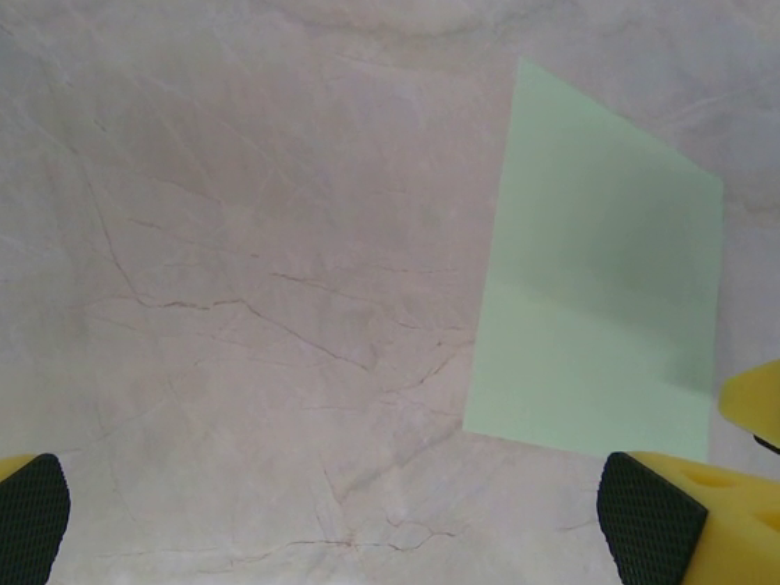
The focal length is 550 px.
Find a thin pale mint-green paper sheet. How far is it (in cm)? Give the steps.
Position in the image: (595, 355)
Edges: (583, 451), (632, 126)
Apparent size = sqrt((632 - 583)**2 + (451 - 126)**2) = 329 px
Physical size ~ 18.7 cm
Depth = focal length * physical size / apparent size = 550 * 18.7 / 329 = 31.3 cm
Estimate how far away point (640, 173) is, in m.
0.317
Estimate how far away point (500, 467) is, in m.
0.248
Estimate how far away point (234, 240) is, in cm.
20.0
